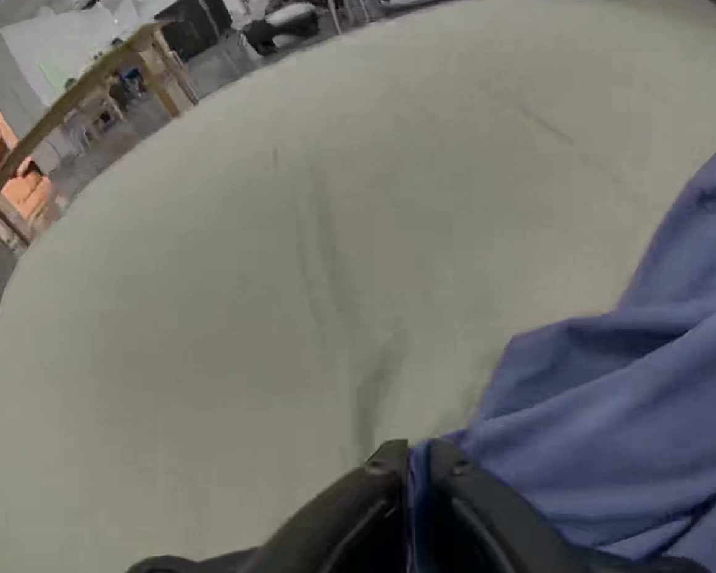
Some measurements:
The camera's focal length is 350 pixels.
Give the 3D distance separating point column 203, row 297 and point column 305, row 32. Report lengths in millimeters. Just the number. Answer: 3462
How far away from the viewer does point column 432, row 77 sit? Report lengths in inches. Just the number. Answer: 14.1
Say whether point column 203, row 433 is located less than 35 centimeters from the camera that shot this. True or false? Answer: true
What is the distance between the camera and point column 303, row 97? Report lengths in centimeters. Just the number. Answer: 46.6
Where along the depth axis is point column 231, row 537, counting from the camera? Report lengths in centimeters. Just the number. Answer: 14.8
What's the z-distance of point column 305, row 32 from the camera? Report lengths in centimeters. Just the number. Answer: 274.4
